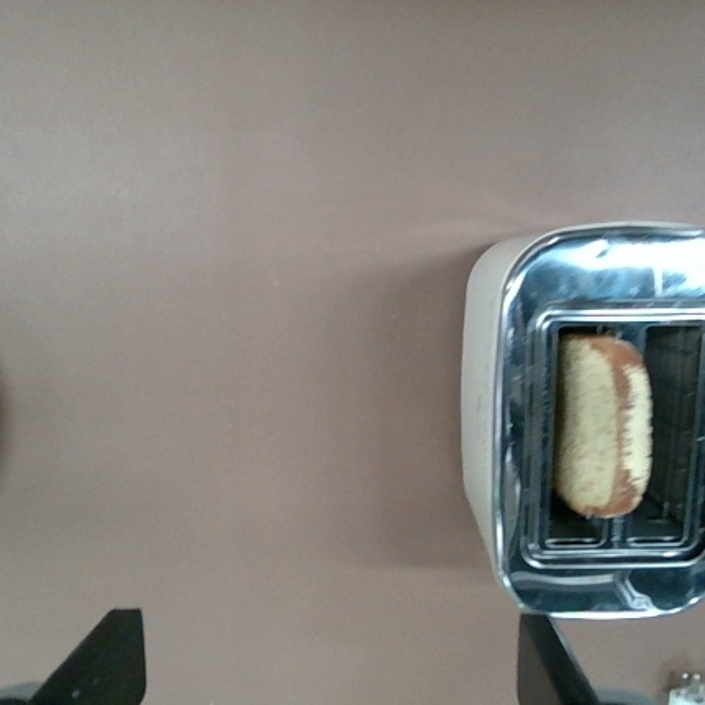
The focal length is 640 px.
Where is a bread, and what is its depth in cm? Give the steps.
Pixel: (605, 423)
Edges: (602, 335), (602, 517)
Size in pixels = 517 - 335 = 182 px
Physical size ~ 10.5 cm
Distance from the camera = focal length * physical size / size in pixels = 640 * 10.5 / 182 = 36.9 cm
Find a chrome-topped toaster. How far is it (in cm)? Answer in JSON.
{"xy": [507, 412], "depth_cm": 38.1}
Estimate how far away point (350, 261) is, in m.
0.544
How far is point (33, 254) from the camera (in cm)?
54.1
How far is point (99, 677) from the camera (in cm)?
12.5
